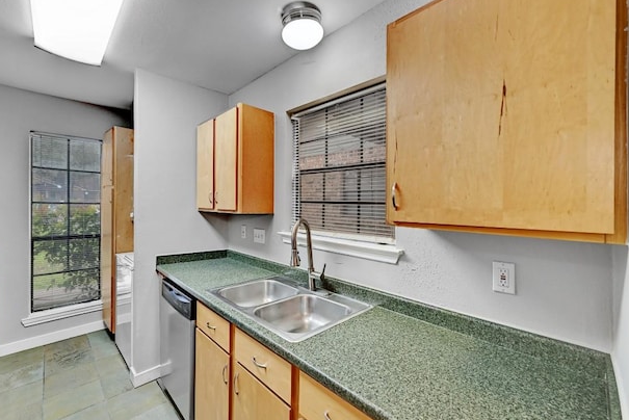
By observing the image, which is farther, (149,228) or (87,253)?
(87,253)

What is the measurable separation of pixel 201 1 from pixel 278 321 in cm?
176

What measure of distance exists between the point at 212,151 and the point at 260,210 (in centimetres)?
62

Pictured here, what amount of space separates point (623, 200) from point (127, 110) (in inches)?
154

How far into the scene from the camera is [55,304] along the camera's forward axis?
281 centimetres

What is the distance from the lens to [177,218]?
2417mm

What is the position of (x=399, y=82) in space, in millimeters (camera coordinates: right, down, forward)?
(311, -467, 1052)

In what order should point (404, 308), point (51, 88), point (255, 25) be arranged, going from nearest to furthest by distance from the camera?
point (404, 308) < point (255, 25) < point (51, 88)

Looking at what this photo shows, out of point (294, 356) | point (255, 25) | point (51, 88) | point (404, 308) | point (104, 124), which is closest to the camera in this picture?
point (294, 356)

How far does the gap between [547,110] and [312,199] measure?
1393 millimetres

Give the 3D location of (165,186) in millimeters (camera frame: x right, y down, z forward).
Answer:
(-1242, -195, 2346)

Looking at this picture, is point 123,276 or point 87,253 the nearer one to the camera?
point 123,276

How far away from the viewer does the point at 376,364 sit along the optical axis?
0.95m

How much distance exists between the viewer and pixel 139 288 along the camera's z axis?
220 centimetres

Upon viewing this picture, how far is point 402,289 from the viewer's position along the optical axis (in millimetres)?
1422

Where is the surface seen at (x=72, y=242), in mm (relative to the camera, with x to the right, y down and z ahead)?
(-2515, 339, 2895)

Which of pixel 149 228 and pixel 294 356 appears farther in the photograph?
pixel 149 228

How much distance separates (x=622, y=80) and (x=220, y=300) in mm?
1672

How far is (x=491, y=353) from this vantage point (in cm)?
105

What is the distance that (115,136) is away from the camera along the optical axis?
2.58 meters

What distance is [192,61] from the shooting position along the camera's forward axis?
210 cm

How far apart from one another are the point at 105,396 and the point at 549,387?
2614mm

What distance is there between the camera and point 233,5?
4.97 ft
